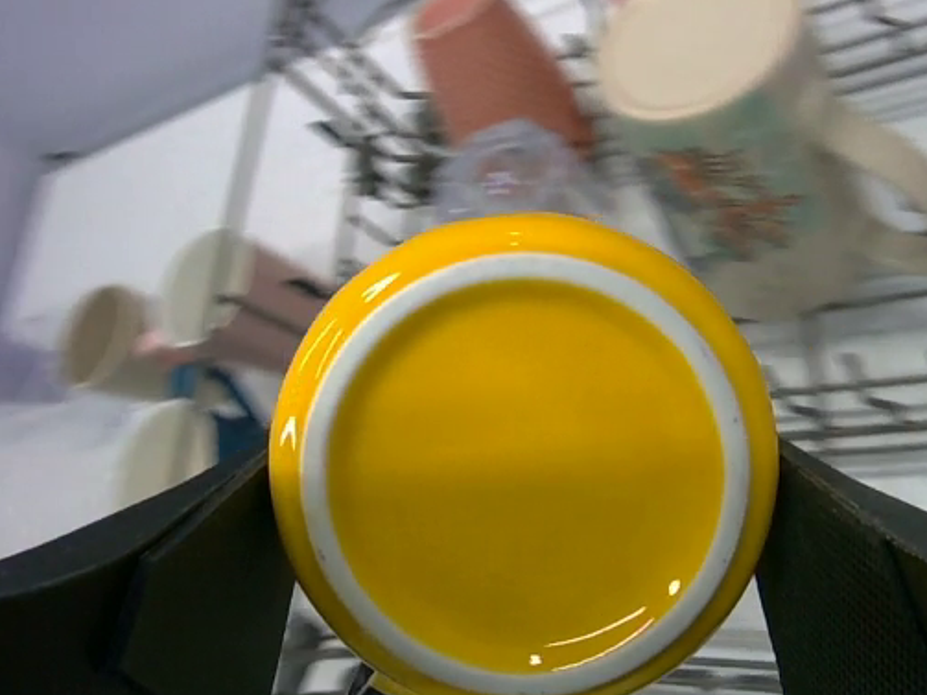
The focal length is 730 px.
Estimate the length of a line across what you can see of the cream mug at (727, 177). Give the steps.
Actual size ~ 7.5 cm
Endpoints: (669, 223), (834, 94)
Apparent size = sqrt((834 - 669)**2 + (223 - 94)**2) = 209 px
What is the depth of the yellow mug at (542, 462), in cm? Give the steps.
Actual size ~ 7.5 cm
Endpoints: (275, 507), (773, 424)
Apparent size = sqrt((773 - 275)**2 + (507 - 424)**2) = 505 px
Distance = focal length * actual size / apparent size = 730 * 7.5 / 505 = 10.8 cm
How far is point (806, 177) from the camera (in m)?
0.257
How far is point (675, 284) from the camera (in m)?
0.105
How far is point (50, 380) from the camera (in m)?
0.659
